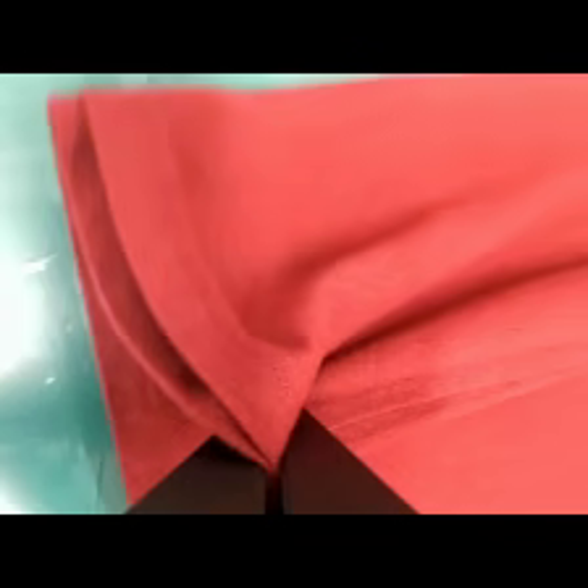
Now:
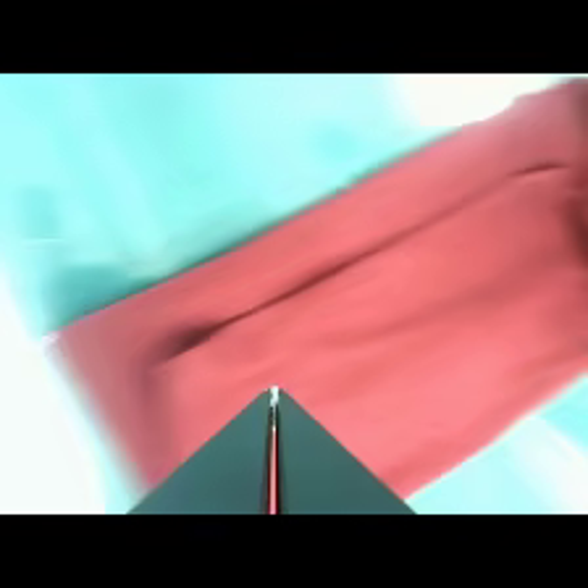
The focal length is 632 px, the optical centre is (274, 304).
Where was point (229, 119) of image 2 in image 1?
out of view
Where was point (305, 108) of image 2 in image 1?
out of view
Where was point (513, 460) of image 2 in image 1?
out of view
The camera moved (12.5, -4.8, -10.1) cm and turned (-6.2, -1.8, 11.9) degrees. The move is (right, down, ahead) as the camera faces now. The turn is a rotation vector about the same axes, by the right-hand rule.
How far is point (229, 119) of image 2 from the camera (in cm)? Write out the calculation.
Same point in image 1: out of view, so can't triangulate
Depth by eye: about 33.8 cm
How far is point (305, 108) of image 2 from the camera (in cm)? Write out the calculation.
Same point in image 1: out of view, so can't triangulate
Depth by eye: about 35.0 cm
